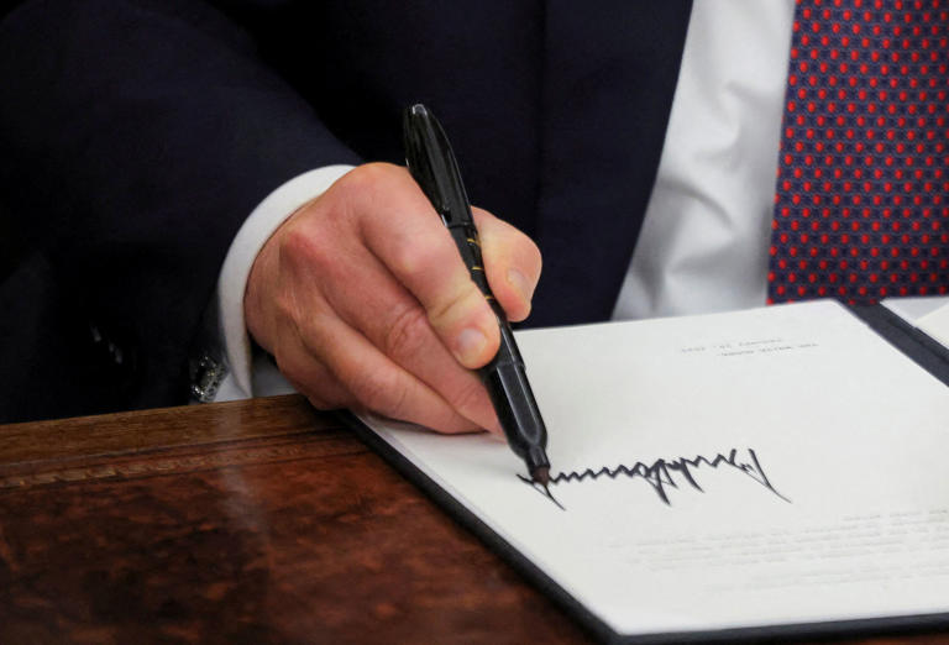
1. The black marker pen seen at column 466, row 239 — how long is it in millimetres?
Around 135 millimeters.
